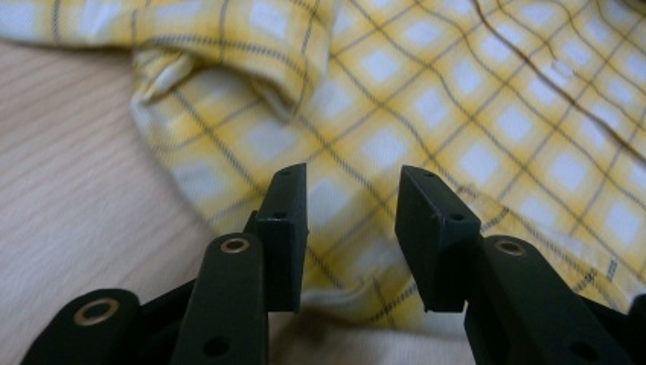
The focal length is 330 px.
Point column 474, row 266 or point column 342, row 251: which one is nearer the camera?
point column 474, row 266
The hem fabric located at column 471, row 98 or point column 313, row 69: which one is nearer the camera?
point column 313, row 69
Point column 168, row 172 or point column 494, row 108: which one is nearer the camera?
point column 168, row 172
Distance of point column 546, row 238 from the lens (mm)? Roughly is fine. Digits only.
126
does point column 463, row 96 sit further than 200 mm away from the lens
No
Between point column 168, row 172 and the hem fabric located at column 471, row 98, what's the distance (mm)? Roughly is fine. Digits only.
126
